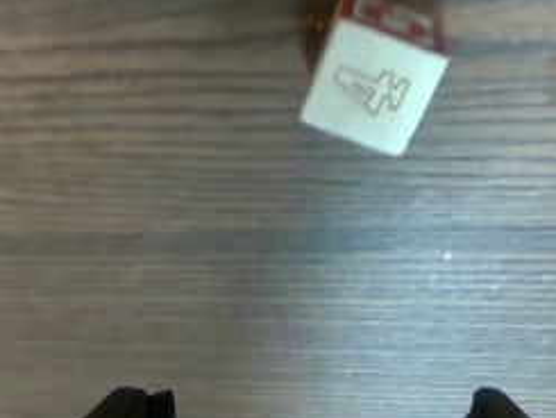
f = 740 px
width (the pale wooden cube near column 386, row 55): 0.029 m
